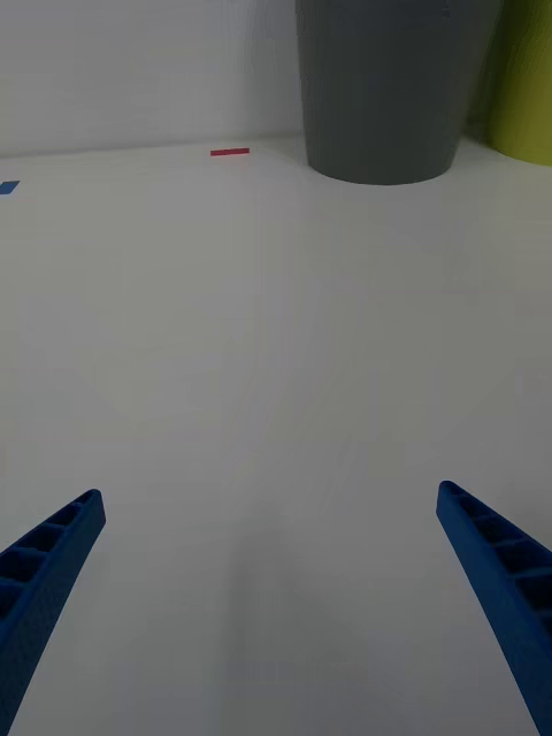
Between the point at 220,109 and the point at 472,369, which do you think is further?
the point at 220,109

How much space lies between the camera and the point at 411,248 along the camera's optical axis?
347 millimetres

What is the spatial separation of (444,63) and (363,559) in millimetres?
392

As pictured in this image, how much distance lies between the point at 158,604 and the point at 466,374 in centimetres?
18.8

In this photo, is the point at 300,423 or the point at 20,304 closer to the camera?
the point at 300,423

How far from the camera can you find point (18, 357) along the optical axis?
27.1 centimetres

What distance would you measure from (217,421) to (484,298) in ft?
0.638

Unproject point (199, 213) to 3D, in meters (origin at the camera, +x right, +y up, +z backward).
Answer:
(-0.068, 0.143, -0.409)

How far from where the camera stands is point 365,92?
1.275 feet

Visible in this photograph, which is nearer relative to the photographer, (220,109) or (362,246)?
(362,246)

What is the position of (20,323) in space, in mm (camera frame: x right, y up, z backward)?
(-167, 31, -296)

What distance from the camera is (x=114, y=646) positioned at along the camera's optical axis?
0.156m

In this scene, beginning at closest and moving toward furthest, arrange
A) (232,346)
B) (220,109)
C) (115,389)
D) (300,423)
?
(300,423) < (115,389) < (232,346) < (220,109)

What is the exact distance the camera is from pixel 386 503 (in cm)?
19.2

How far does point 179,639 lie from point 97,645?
0.029 meters

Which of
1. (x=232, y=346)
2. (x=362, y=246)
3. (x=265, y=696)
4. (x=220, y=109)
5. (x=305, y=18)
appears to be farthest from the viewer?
(x=220, y=109)

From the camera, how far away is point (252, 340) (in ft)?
0.897

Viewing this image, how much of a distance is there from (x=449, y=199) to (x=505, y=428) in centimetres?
27.0

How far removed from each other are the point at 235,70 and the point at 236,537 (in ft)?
1.713

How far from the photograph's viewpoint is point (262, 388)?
24.4cm

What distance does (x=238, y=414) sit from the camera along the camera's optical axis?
0.231 meters

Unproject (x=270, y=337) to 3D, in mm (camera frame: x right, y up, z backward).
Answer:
(-2, 20, -274)

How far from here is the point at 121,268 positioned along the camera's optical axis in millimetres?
342
